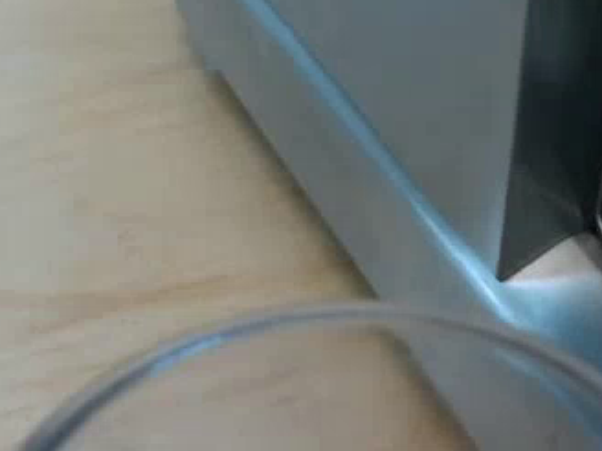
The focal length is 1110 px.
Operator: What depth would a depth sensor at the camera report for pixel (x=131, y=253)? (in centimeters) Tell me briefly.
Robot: Close to 27.4 centimetres.
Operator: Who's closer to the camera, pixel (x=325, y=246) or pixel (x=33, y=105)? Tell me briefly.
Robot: Pixel (x=325, y=246) is closer to the camera.
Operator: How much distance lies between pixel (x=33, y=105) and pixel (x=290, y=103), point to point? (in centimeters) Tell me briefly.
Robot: Roughly 9.7 centimetres.
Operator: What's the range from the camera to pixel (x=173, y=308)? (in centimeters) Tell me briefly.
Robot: Around 25.9 centimetres.
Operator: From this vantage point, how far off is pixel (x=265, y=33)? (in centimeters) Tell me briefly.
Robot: Close to 26.3 centimetres.
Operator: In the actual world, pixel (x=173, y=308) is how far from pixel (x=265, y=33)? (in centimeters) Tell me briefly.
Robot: Looks like 6.7 centimetres.
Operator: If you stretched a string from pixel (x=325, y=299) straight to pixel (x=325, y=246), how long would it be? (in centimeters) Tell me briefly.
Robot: Around 1.9 centimetres.
